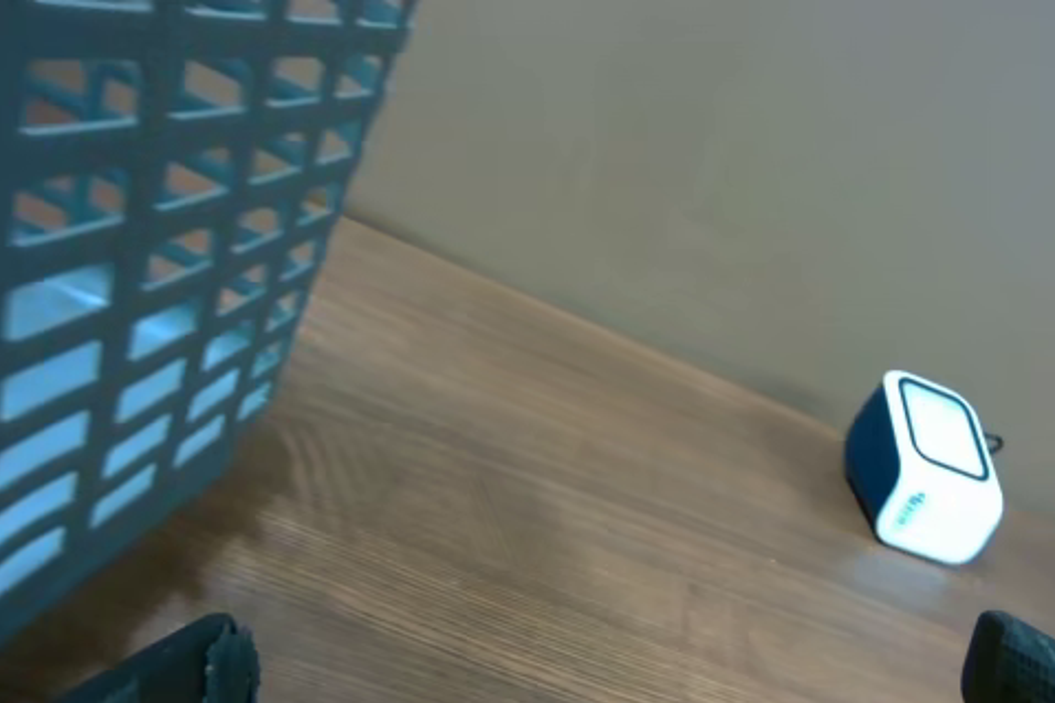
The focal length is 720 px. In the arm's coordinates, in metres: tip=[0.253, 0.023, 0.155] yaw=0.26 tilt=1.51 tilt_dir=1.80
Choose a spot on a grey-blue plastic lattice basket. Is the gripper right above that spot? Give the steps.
Grey-blue plastic lattice basket: at (135, 131)
Going straight down, the gripper lands: below the image
Offset right in the image ~ -0.110 m
Offset up in the image ~ 0.089 m
Image right, in the arm's axes = (cos(yaw), sin(yaw)) = (cos(0.26), sin(0.26)) = (0.966, 0.257)
Image up, in the arm's axes = (-sin(yaw), cos(yaw)) = (-0.257, 0.966)
Move = offset right * image right + offset up * image up = -0.110 * (0.966, 0.257) + 0.089 * (-0.257, 0.966) = (-0.129, 0.058) m
New position = tip + move = (0.253, 0.023) + (-0.129, 0.058) = (0.124, 0.081) m
Distance to move = sqrt((-0.129)**2 + 0.058**2) = 0.141 m
Lined up (within 0.02 m)? 0.141 >= 0.02, so no
